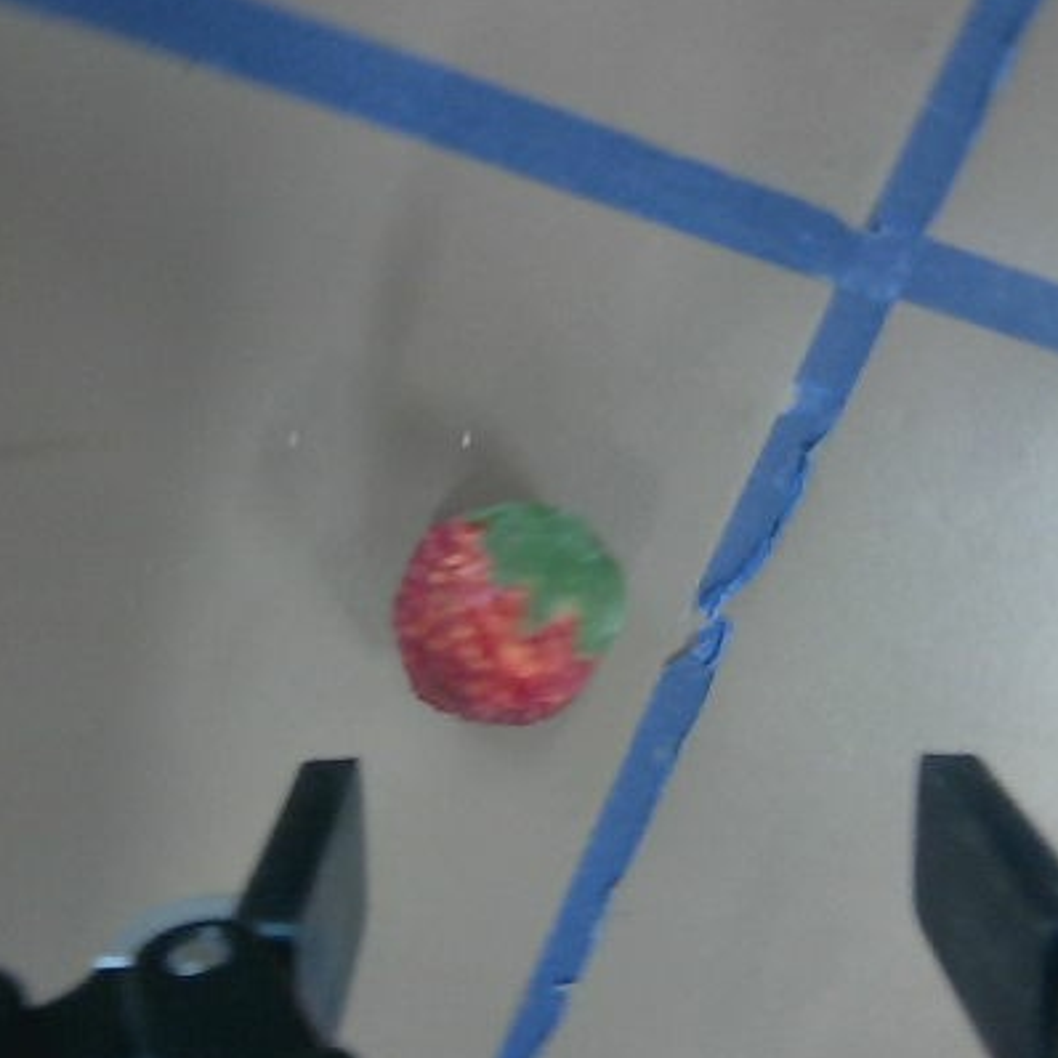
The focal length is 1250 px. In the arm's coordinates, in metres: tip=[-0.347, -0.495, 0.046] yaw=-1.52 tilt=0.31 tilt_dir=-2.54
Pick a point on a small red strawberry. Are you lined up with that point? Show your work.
Small red strawberry: at (509, 610)
Going straight down, the gripper lands at: (590, 661)
Error right in the image ≈ -0.012 m
Error up in the image ≈ 0.012 m
Image right, in the arm's axes = (cos(yaw), sin(yaw)) = (cos(-1.52), sin(-1.52)) = (0.051, -0.999)
Image up, in the arm's axes = (-sin(yaw), cos(yaw)) = (0.999, 0.051)
Move = error right × image right + error up × image up = -0.012 × (0.051, -0.999) + 0.012 × (0.999, 0.051) = (0.011, 0.013) m
Goal = tip + move = (-0.347, -0.495) + (0.011, 0.013) = (-0.336, -0.482) m
Length of the move = √(0.011² + 0.013²) = 0.017 m
Lined up (within 0.02 m)? 0.017 < 0.02, so yes
